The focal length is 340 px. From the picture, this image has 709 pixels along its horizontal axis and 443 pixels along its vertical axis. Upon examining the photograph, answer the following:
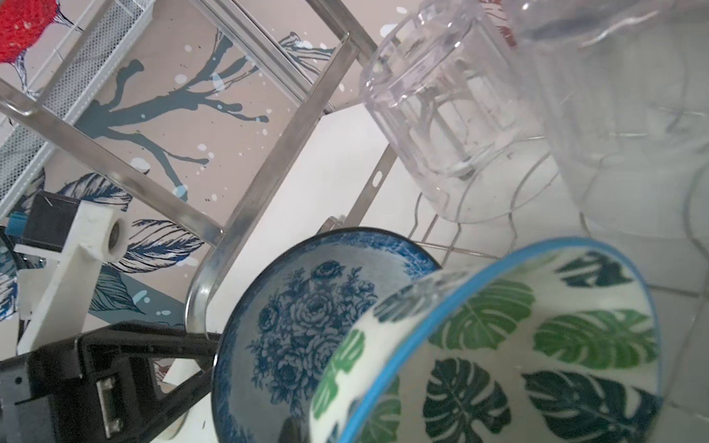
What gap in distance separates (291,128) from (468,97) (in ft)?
0.348

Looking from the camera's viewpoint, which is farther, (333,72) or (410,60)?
(333,72)

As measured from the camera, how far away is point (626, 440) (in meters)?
0.120

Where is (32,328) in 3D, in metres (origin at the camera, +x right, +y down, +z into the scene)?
(-0.176, 0.054, 0.165)

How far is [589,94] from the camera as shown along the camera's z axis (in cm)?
13.1

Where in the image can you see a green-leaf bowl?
(514,387)

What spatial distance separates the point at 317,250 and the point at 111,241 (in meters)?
0.145

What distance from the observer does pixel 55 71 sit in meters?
0.489

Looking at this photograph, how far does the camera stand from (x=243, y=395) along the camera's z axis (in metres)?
0.136

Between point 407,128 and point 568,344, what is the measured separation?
0.122 m

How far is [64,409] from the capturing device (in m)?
0.153

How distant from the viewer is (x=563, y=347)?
123 mm

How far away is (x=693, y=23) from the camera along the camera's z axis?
0.325 feet

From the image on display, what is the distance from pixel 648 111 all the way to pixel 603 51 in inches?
1.11

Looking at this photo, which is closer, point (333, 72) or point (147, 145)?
point (333, 72)

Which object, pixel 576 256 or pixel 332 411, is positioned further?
pixel 576 256

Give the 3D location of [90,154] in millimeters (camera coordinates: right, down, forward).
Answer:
(-134, -32, 160)

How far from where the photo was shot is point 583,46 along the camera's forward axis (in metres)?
0.117
